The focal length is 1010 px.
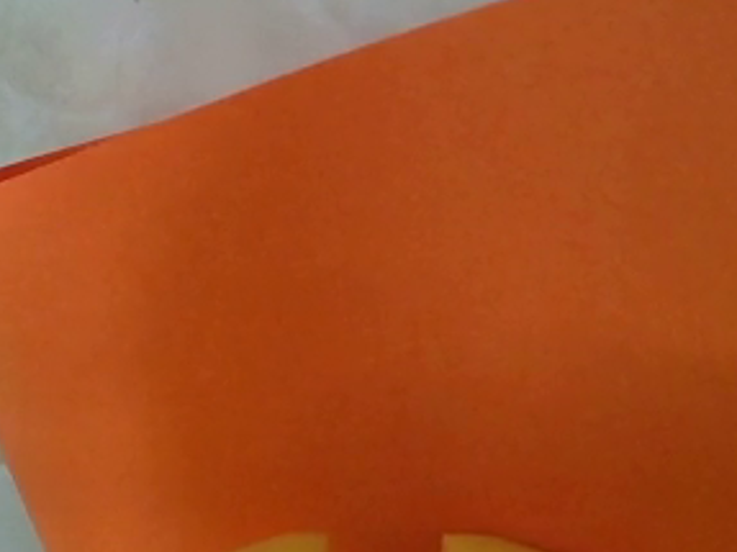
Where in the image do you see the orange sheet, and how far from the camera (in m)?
(437, 342), 0.082 m

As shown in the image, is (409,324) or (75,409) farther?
(75,409)

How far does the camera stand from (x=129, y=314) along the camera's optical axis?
0.104 meters

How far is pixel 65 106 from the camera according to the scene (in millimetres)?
114

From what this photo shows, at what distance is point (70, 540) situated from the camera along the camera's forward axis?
0.128 meters

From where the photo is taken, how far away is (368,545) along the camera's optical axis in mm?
95

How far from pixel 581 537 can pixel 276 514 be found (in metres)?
0.034

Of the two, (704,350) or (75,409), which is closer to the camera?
(704,350)

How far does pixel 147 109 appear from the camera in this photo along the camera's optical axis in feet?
0.341

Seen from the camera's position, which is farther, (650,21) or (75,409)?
(75,409)

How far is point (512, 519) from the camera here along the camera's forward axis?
3.29 inches

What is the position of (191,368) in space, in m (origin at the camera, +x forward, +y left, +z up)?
(0.102, 0.018, -0.009)

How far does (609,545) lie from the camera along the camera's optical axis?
0.079 meters

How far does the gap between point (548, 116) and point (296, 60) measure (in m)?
0.027

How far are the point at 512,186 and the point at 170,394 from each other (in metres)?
0.048

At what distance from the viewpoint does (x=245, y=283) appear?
0.305 feet

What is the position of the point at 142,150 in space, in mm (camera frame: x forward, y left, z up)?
(96, 22, 12)
